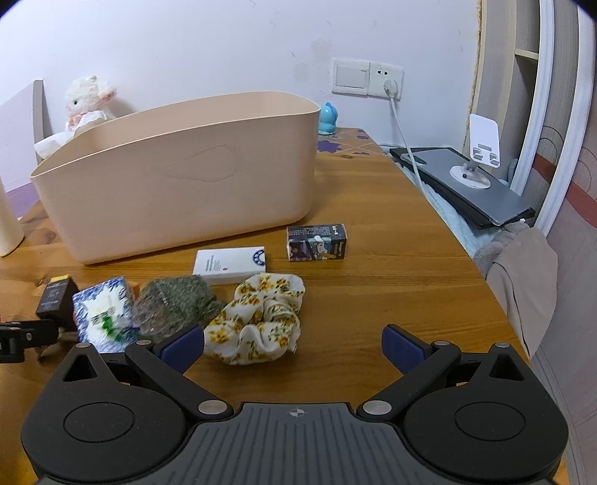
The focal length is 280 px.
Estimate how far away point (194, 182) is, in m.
0.201
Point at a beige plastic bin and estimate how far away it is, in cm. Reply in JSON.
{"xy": [204, 169], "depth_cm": 19.6}
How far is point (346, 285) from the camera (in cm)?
21.5
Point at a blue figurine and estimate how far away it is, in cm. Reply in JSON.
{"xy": [328, 115], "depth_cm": 49.7}
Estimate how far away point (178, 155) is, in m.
0.181
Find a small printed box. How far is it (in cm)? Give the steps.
Location: (309, 243)
Edge pixels: (287, 244), (346, 241)
Size in the image = sqrt((346 - 287)**2 + (244 - 241)**2) = 59 px
Physical size ~ 4.8 cm
Depth = focal length * physical size / size in the image = 280 * 4.8 / 59 = 22.8 cm
